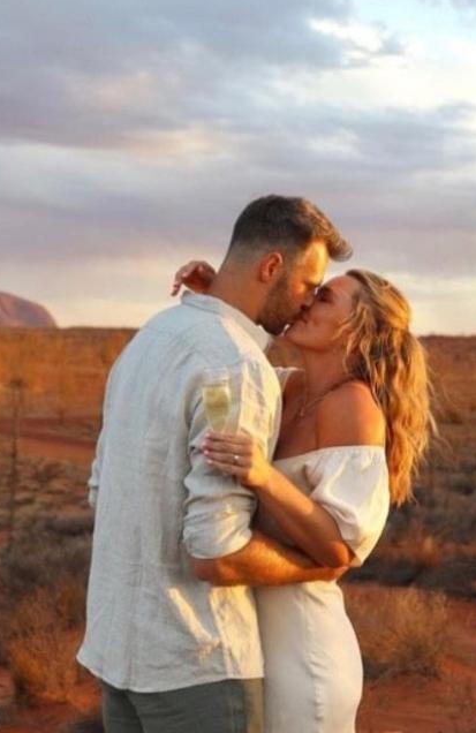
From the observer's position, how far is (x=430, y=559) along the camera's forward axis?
42.7 ft

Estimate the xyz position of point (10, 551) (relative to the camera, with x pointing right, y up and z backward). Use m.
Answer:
(-2.35, -1.92, -13.86)

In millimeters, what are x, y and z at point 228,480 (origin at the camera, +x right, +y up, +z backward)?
(-19, -231, -2719)

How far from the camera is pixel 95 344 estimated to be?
65.1m

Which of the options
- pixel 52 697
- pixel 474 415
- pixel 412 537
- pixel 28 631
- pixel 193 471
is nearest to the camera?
pixel 193 471

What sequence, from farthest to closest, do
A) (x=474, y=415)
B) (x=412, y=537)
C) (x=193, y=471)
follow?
(x=474, y=415), (x=412, y=537), (x=193, y=471)

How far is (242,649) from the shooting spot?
9.40 feet

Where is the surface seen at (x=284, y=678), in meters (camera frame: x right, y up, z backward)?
(0.10, -0.71, -3.00)

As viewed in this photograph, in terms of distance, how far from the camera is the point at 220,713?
2.82m

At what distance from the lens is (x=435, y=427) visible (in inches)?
132

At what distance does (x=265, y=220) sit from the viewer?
294cm

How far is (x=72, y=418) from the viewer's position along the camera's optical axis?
32.2m

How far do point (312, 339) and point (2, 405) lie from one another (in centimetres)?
2791

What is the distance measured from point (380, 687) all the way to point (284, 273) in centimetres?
599

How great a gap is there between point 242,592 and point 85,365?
1845 inches

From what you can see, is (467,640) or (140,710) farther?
(467,640)

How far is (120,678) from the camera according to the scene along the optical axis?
2.88 m

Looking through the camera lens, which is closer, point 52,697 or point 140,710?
point 140,710

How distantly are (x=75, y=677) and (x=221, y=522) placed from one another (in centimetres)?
588

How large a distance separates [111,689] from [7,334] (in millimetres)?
58399

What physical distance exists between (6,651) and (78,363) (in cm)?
4162

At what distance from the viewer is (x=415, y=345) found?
3246 millimetres

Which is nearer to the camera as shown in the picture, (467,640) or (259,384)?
(259,384)
